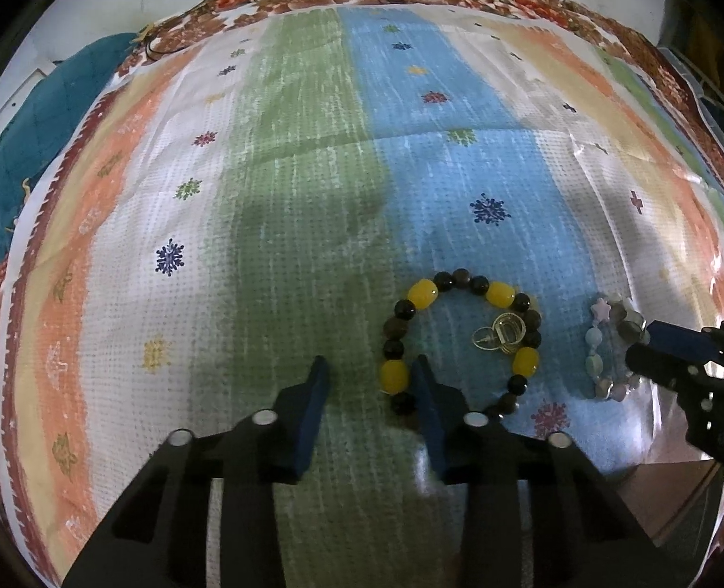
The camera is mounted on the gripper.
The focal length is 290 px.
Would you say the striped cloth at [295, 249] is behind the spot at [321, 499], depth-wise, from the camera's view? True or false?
True.
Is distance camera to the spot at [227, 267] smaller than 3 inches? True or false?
False.
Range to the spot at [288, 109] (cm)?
18.6
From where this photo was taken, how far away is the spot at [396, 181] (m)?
0.156
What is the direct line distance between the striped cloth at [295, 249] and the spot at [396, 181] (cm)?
6.9
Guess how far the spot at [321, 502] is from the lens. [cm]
9.6
